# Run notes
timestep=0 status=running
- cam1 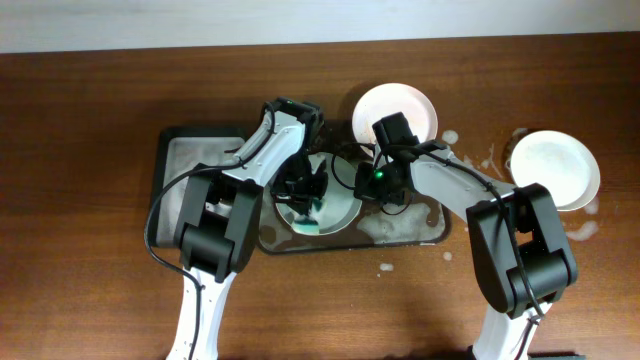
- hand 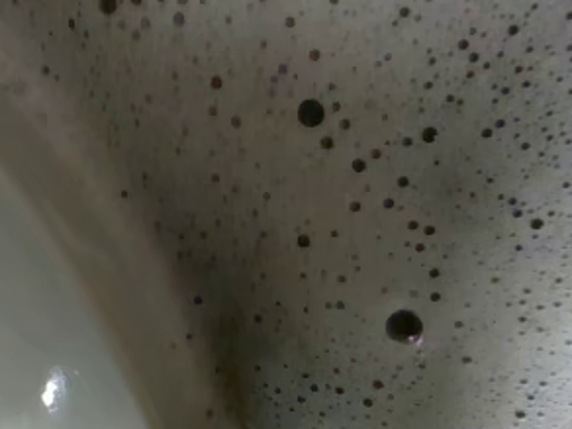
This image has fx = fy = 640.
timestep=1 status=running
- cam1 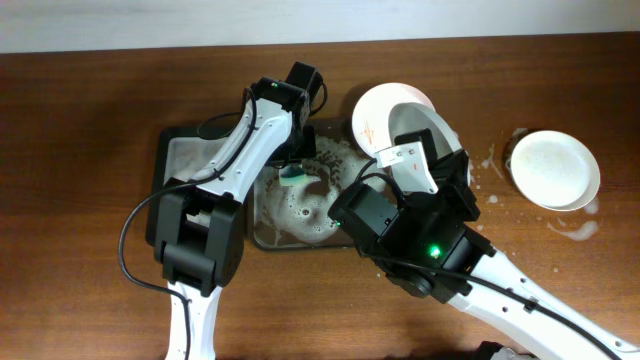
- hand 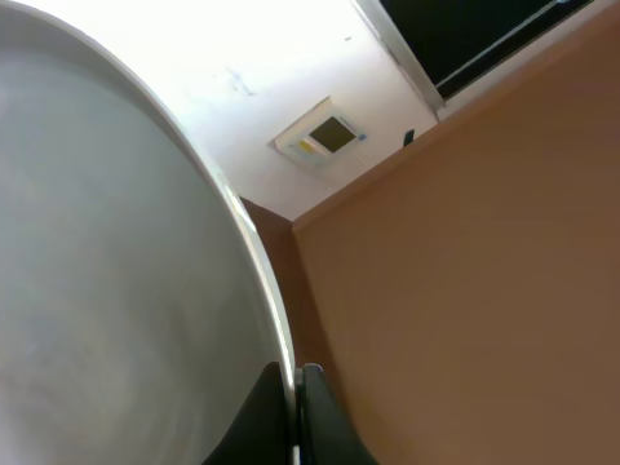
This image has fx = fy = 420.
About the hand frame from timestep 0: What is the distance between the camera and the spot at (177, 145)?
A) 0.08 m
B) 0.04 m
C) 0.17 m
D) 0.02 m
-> A)
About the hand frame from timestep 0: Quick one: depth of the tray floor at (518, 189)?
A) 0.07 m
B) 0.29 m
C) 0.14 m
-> A)
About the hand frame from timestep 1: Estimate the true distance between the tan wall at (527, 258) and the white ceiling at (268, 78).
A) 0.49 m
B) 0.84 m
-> A)
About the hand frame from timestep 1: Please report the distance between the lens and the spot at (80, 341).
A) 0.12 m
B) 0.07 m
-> A)
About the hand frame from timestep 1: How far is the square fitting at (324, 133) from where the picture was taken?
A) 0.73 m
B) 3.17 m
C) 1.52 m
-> A)
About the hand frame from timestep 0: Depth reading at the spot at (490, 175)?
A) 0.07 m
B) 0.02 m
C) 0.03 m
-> A)
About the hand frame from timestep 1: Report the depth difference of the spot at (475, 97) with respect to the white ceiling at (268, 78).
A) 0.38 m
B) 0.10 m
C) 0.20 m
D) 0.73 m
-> C)
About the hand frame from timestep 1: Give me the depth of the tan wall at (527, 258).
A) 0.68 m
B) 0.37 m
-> A)
